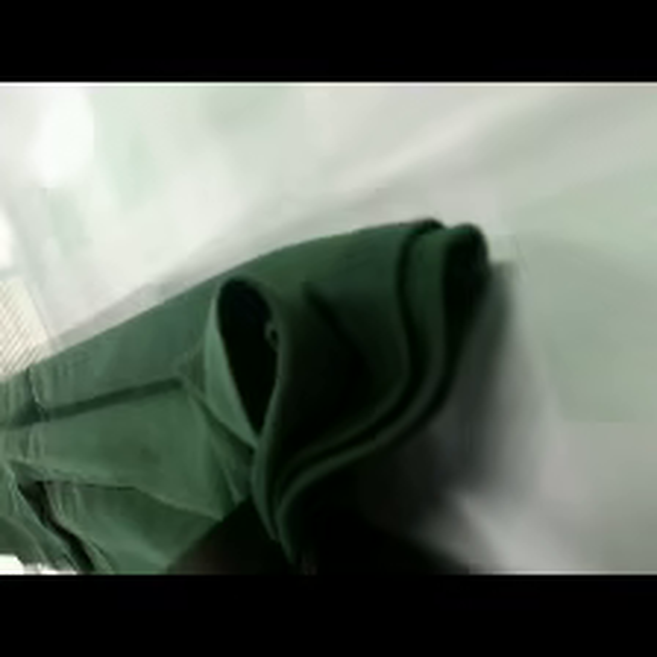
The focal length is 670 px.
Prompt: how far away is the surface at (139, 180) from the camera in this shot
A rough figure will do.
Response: 23cm

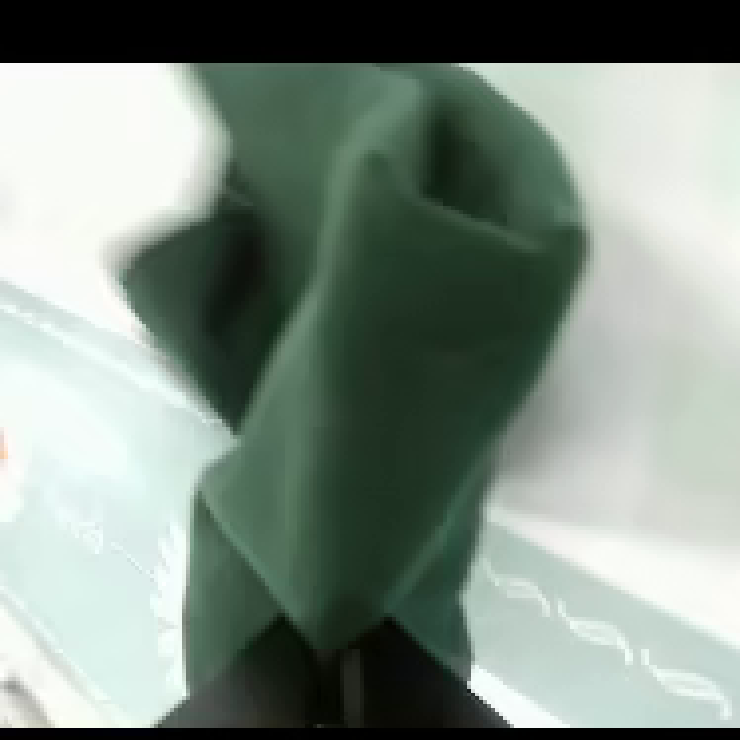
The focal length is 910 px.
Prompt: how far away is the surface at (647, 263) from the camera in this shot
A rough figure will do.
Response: 29cm

